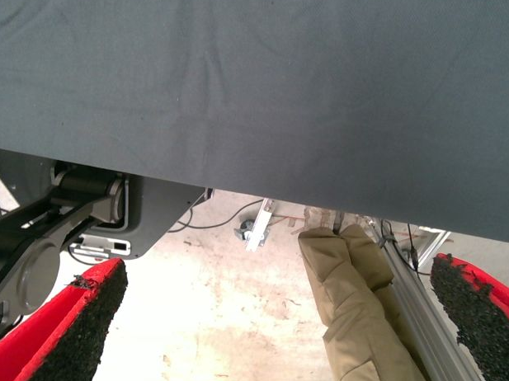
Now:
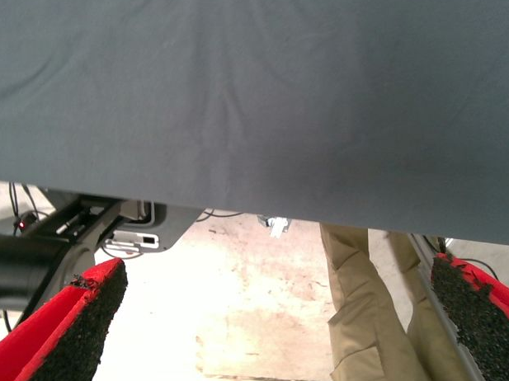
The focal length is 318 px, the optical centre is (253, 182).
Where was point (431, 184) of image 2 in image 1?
[407, 166]
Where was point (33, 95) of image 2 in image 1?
[2, 41]
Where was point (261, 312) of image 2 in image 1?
[233, 331]
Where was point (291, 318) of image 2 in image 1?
[263, 338]
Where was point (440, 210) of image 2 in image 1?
[416, 195]
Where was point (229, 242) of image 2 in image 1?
[204, 254]
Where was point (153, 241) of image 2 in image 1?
[124, 247]
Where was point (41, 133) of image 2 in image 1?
[9, 85]
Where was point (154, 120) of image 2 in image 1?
[132, 80]
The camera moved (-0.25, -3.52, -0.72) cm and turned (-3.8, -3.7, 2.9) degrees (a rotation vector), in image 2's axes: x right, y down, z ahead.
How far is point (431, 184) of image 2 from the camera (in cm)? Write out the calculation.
Match in image 1: (407, 166)
Lens distortion: small
With the camera's turn undone = (407, 166) rotated by (3.8, 3.7, -2.9) degrees = (433, 135)
Shift in y = 135 − 184 = -49 px
Pixels from centre = 135 − 182 = -47 px
Depth = (focal length × move down − pixels from centre × move ahead) / shift = (318 × (-3.52) − (-47) × (-0.72)) / (-49) = (-1119.36 − 33.84) / (-49) = -1153.2 / (-49) = 23.5 cm
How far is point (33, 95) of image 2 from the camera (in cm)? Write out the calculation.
Match in image 1: (2, 41)
Lens distortion: small
With the camera's turn undone = (2, 41) rotated by (3.8, 3.7, -2.9) degrees = (20, 35)
Shift in y = 35 − 95 = -60 px
Pixels from centre = 35 − 182 = -147 px
Depth = (focal length × move down − pixels from centre × move ahead) / shift = (318 × (-3.52) − (-147) × (-0.72)) / (-60) = (-1119.36 − 105.84) / (-60) = -1225.2 / (-60) = 20.4 cm
